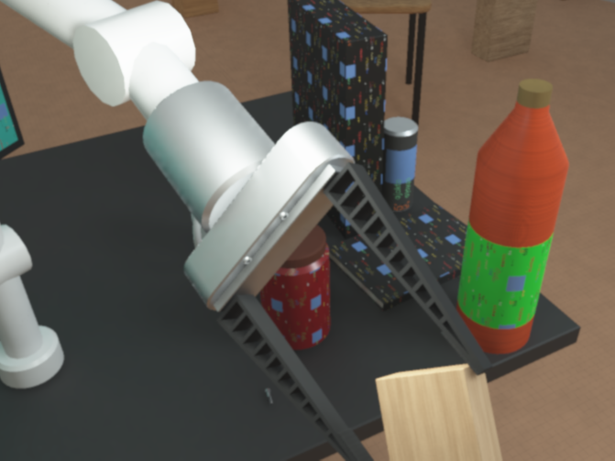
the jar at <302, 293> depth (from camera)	72.7 cm
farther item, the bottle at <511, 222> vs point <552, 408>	point <552, 408>
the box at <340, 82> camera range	82.3 cm
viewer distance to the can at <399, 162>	94.4 cm
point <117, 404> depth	73.1 cm
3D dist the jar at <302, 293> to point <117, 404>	23.1 cm
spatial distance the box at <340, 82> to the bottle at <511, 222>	28.6 cm
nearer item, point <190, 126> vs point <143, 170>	point <190, 126>
